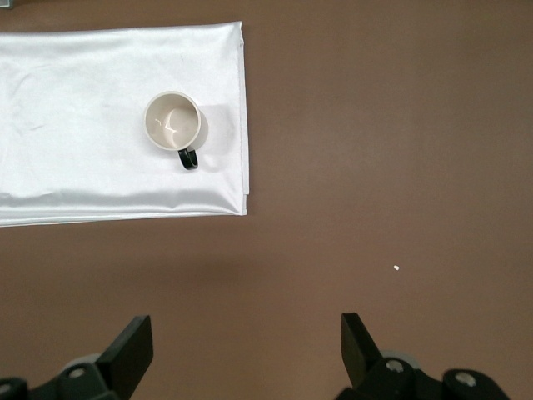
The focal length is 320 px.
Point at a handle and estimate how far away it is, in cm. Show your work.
Position in the image: (187, 156)
Opposite edges: (185, 148), (191, 169)
Size in pixels = sqrt((191 - 185)^2 + (169 - 148)^2) = 22 px
Physical size ≈ 4.0 cm
Depth = focal length * physical size / size in pixels = 320 * 4.0 / 22 = 58.2 cm
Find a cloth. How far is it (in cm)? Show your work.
Position in the image: (80, 162)
Opposite edges: (116, 29), (125, 219)
Size in pixels = sqrt((125 - 116)^2 + (219 - 29)^2) = 190 px
Physical size ≈ 35.4 cm
Depth = focal length * physical size / size in pixels = 320 * 35.4 / 190 = 59.6 cm
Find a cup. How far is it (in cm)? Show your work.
Position in the image: (172, 117)
Opposite edges: (146, 130), (199, 130)
Size in pixels = 199 - 146 = 53 px
Physical size ≈ 9.6 cm
Depth = focal length * physical size / size in pixels = 320 * 9.6 / 53 = 58.0 cm
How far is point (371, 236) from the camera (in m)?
0.604
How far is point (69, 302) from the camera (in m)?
0.621
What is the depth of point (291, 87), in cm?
59.3
